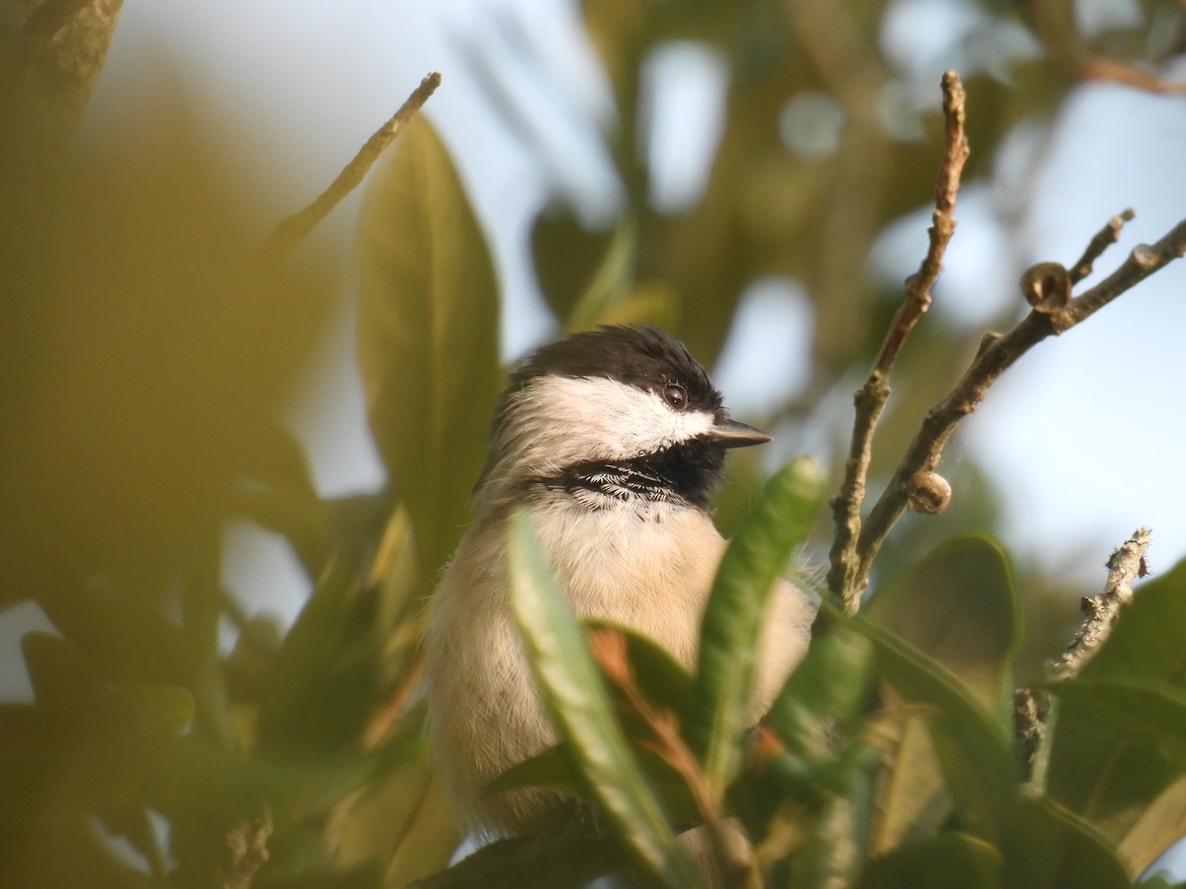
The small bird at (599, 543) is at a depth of 229 millimeters.
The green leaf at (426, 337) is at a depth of 217 millimeters.
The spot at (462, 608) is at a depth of 223 millimeters.
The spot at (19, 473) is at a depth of 124 millimeters.
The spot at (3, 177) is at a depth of 130 millimeters.
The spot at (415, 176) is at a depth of 218 millimeters.
